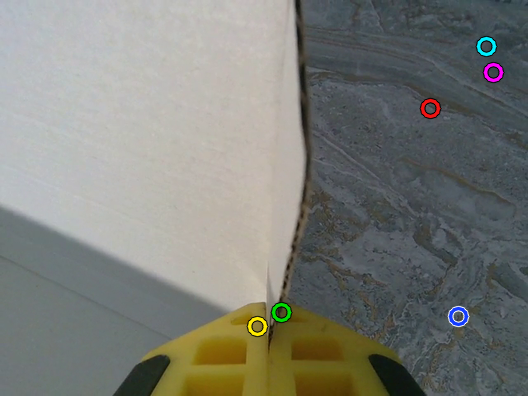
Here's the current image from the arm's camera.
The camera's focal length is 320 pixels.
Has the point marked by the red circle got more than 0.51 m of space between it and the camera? nope
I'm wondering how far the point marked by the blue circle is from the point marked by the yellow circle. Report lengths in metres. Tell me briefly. About 0.132 m apart.
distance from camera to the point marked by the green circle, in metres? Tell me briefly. Somewhere near 0.083 m.
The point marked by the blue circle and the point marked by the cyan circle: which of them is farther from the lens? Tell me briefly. Probably the point marked by the cyan circle.
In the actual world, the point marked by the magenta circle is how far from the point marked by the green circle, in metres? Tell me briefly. Close to 0.245 m.
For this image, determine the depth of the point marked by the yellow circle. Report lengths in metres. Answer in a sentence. That's 0.077 m.
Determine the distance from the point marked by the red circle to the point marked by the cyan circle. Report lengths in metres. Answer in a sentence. It's about 0.079 m.
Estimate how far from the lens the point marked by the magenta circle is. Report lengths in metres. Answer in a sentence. It's about 0.227 m away.
